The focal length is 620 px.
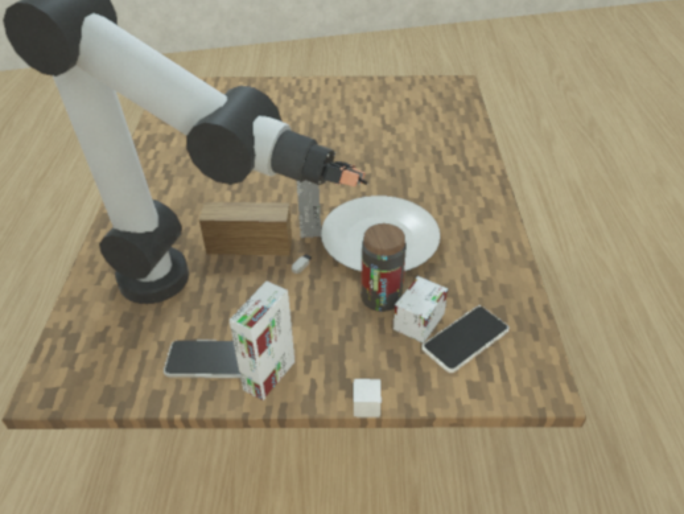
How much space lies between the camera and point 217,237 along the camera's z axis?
3.950 feet

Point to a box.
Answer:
(420, 309)

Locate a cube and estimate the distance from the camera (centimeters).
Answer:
(367,398), 93.7 centimeters

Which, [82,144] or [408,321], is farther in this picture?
[408,321]

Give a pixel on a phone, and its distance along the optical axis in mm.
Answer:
(465, 338), 1060 mm

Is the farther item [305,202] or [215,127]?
[305,202]

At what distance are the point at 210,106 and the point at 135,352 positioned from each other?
452 millimetres

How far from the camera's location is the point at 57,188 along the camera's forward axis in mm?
2649

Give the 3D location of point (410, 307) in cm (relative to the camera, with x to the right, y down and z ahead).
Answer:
(11.3, 8.4, 104.0)

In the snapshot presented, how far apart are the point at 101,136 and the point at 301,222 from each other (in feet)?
1.414

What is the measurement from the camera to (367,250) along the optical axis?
1.036 meters

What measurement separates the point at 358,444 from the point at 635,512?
2.419ft

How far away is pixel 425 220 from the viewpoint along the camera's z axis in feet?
4.200

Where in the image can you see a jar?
(382,266)

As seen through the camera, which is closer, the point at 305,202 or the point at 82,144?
the point at 82,144

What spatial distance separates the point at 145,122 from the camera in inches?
63.21

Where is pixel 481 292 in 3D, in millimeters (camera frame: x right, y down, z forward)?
(257, 66, 1151)

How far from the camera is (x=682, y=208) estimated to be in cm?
250.9

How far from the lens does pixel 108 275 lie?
1194 mm

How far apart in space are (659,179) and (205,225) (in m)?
2.199

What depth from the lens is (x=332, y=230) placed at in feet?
4.141
